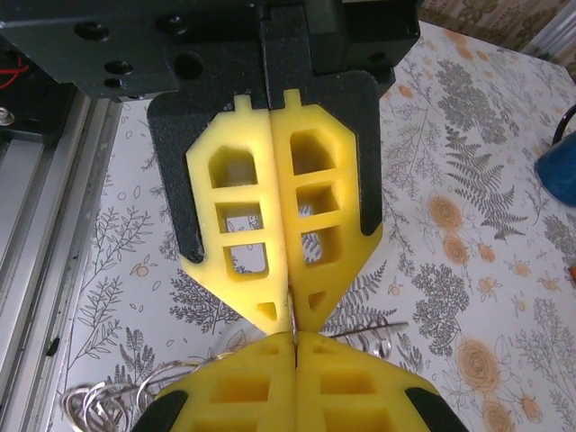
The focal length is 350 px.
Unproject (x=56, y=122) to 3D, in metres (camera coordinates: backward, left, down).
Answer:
(-0.268, 0.181, -0.072)

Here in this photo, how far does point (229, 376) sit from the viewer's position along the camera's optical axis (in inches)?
2.77

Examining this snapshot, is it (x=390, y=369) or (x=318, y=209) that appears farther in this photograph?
(x=318, y=209)

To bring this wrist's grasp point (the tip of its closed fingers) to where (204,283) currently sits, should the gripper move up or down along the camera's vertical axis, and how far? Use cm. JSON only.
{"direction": "up", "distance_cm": 1.9}

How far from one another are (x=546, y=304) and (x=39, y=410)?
42.9 cm

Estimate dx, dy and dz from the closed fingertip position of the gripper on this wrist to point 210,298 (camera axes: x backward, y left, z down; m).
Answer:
(-0.158, 0.059, 0.023)

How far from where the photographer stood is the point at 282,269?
8.7 cm

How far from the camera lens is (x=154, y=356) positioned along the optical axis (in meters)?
0.223

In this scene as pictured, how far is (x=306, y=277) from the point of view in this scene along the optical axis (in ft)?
0.296

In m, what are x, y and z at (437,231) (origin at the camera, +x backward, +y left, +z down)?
(-0.350, -0.147, 0.016)

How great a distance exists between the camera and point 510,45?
69.1 cm

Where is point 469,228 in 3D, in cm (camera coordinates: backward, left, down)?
(-36.7, -18.7, 1.3)

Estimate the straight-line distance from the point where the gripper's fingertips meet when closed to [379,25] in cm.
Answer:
9.4

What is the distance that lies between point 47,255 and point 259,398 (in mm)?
226

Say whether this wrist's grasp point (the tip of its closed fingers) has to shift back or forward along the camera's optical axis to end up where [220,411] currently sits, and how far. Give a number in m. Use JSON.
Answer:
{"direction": "back", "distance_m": 0.035}

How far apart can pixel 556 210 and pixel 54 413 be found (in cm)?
53.0

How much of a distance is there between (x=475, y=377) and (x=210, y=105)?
313 mm

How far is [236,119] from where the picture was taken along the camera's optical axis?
0.077 metres

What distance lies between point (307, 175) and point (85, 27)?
2.23 inches

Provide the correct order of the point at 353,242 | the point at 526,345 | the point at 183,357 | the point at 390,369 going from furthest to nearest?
1. the point at 526,345
2. the point at 183,357
3. the point at 353,242
4. the point at 390,369

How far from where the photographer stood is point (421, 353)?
0.926ft

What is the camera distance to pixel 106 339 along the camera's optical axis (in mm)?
219

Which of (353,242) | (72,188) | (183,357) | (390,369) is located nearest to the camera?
(390,369)

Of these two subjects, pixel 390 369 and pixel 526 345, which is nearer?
pixel 390 369

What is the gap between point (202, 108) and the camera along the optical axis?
0.076 metres

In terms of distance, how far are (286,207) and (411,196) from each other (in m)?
0.305
